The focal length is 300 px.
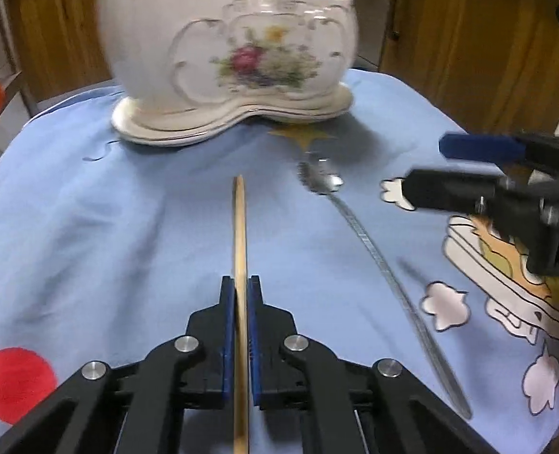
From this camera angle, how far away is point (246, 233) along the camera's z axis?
0.149 meters

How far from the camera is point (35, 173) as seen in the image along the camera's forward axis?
152mm

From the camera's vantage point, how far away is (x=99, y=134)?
18.5 centimetres

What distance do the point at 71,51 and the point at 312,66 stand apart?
150.0 centimetres

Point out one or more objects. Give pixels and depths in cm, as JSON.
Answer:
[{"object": "chopstick", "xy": [239, 231], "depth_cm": 14.9}, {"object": "holder", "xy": [222, 39], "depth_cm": 13.3}]

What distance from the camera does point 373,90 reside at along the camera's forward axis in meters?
0.283

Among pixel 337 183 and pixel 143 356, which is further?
pixel 337 183

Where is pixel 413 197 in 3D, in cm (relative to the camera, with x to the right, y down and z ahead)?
(6.2, -1.3, 12.7)

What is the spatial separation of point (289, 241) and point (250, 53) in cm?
11.0

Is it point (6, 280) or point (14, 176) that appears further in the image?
point (14, 176)

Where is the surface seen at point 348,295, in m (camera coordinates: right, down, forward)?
(0.032, 0.031, 0.133)

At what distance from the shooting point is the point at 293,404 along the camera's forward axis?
0.217 ft

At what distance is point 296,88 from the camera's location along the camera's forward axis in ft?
0.595

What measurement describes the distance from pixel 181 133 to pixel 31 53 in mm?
1531

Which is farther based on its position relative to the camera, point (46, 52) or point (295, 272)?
point (46, 52)

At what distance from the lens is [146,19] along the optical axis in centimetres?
10.9

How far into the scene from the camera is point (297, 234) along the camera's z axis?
0.500 ft

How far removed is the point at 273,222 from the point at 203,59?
9.6cm
